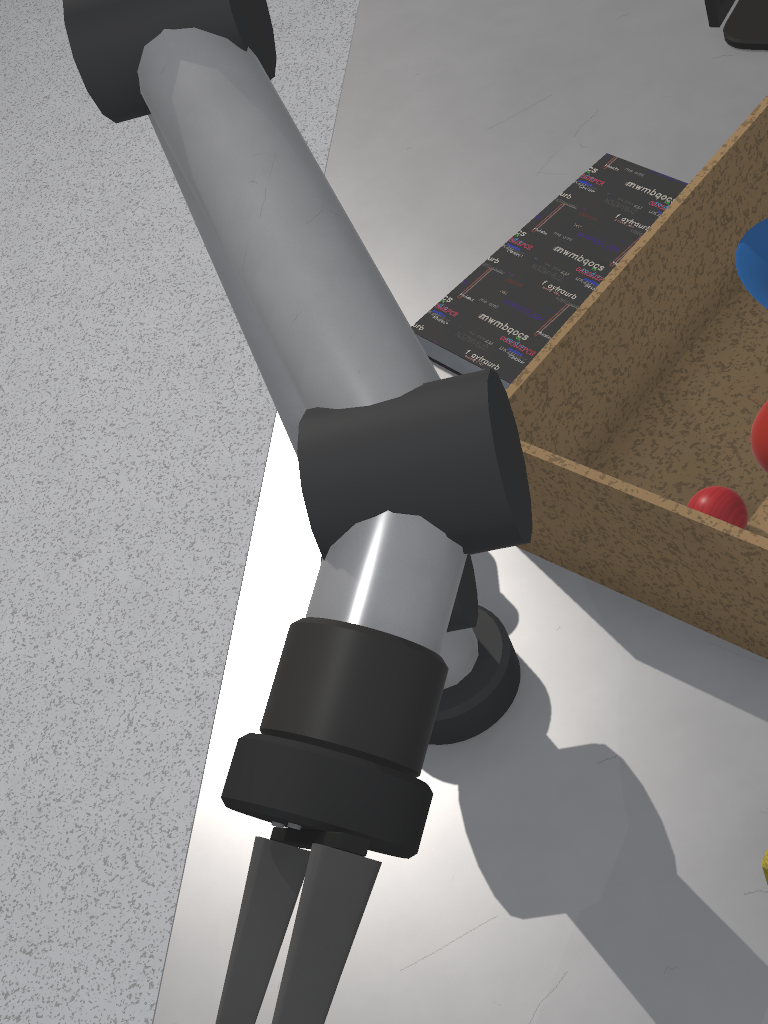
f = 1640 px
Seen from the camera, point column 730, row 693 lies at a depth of 1006mm.
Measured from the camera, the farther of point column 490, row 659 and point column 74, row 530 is point column 74, row 530.
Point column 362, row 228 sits 1423mm from the camera.
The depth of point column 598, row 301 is 1095mm.
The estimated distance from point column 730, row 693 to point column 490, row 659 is 149mm.
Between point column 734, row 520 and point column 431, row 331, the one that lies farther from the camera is point column 431, row 331.
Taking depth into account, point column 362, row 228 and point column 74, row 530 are 1030mm apart.
